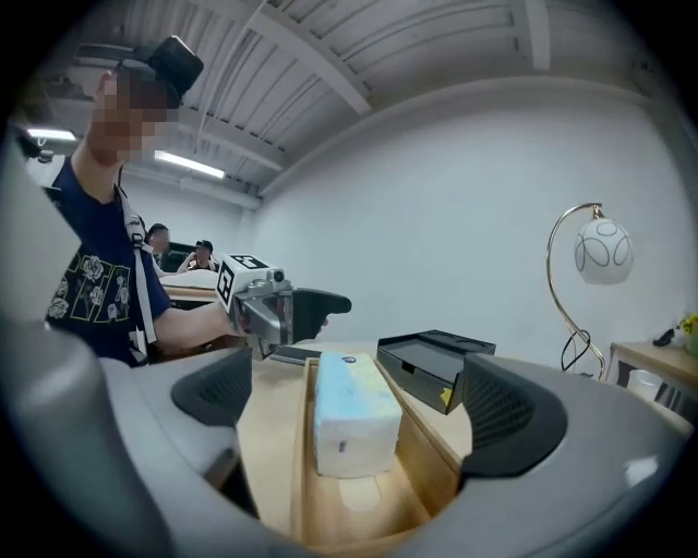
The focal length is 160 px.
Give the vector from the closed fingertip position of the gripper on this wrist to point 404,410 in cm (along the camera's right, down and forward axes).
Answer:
(6.4, 9.1, 3.6)

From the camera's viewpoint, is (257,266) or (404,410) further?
(257,266)

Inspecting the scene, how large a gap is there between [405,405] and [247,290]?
0.820ft

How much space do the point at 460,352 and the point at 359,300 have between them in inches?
36.86

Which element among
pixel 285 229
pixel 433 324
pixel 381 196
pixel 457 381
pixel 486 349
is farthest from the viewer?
pixel 285 229

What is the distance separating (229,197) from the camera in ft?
8.02

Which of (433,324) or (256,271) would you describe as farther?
(433,324)

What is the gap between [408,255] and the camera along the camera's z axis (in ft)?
3.39

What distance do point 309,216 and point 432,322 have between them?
1.54 meters

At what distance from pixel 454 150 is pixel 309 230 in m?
1.46

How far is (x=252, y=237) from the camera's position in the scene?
267.9 centimetres

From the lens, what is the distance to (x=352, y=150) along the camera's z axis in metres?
1.41

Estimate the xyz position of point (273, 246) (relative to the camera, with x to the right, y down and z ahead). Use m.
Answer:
(-1.070, -0.403, 2.137)

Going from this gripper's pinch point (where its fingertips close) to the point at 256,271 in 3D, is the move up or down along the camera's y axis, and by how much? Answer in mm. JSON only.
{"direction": "up", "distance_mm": 59}

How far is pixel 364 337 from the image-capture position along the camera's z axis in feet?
3.87

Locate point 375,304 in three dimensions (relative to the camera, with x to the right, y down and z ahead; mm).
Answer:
(179, 204, 1151)

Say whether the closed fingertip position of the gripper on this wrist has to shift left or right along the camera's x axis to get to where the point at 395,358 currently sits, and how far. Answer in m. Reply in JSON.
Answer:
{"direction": "right", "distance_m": 0.098}

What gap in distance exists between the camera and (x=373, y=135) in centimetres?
126.8

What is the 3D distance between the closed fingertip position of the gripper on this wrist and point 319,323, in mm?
168

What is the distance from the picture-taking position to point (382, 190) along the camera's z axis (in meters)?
1.18

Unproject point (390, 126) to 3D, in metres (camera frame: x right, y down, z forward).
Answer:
(0.364, -1.345, 1.162)

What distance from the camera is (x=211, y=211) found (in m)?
2.39

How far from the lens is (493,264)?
0.73 metres

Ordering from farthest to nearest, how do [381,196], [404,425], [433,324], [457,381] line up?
[381,196] > [433,324] > [457,381] > [404,425]

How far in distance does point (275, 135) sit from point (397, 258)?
7.859 ft

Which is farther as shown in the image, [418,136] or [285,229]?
[285,229]

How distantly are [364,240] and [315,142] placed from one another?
5.116ft
